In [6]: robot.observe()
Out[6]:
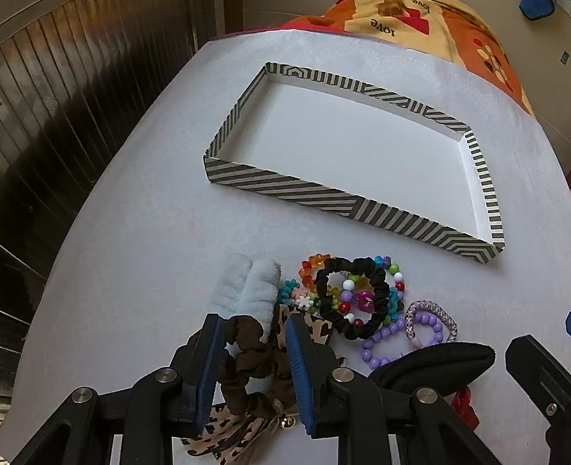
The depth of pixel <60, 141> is 11.2 inches.
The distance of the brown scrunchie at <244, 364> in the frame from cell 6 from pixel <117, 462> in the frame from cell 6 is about 5.8 inches.
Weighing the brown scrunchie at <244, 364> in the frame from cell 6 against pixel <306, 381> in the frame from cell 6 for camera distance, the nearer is pixel <306, 381> in the frame from cell 6.
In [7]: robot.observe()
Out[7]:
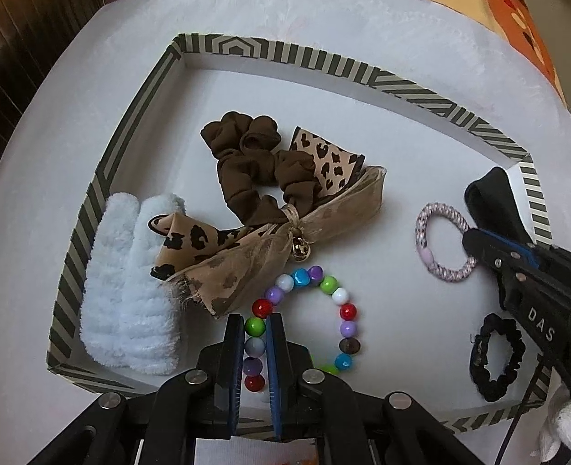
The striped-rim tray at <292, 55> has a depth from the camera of 6.8 inches.
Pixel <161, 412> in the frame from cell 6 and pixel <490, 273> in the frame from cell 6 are 13.4 inches apart.
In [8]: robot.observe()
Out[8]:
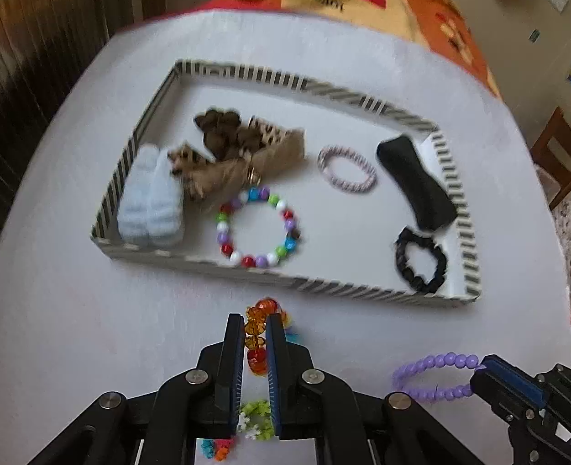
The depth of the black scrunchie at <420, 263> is 10.0 inches.
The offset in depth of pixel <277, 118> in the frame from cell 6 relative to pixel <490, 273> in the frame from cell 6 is 3.1 inches.
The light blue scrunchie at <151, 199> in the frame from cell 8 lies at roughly 7.0 inches from the camera.
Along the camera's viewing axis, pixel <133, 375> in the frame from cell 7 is 4.5 inches out.
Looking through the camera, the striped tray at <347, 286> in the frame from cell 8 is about 7.5 inches away.
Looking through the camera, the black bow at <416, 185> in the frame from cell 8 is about 10.4 inches away.
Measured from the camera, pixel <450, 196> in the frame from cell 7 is 7.5 inches away.
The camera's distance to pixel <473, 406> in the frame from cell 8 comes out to 8.1 inches.
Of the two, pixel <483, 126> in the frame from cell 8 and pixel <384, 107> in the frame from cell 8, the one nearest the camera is pixel <384, 107> in the frame from cell 8.
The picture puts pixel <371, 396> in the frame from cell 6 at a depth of 2.6 inches.
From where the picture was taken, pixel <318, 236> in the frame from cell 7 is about 5.6 inches away.
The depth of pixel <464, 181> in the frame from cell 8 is 13.2 inches.
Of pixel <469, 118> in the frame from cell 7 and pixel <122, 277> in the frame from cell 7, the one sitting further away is pixel <469, 118> in the frame from cell 7.
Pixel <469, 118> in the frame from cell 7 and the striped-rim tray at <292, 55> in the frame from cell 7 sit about 6.0 inches from each other.
